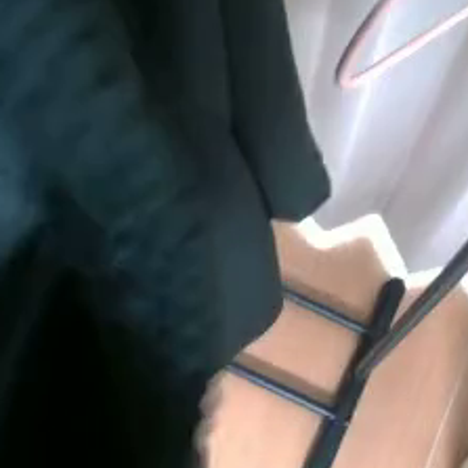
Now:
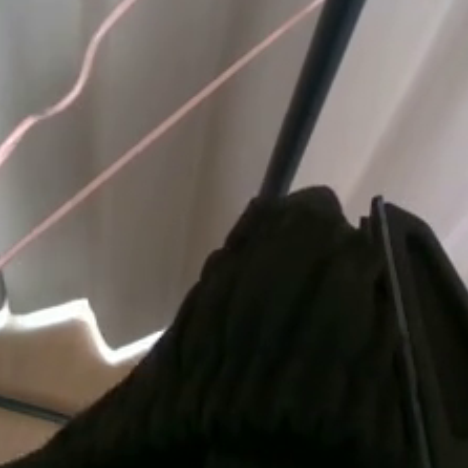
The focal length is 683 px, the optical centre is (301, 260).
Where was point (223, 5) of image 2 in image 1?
out of view
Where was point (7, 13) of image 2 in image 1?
out of view
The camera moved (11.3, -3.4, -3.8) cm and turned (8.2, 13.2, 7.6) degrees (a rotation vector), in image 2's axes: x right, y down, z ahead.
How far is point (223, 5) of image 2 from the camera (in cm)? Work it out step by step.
Match in image 1: out of view, so can't triangulate
Depth by eye ≈ 71.1 cm
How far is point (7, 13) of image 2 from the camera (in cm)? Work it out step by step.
Match in image 1: out of view, so can't triangulate
Depth by eye ≈ 73.9 cm
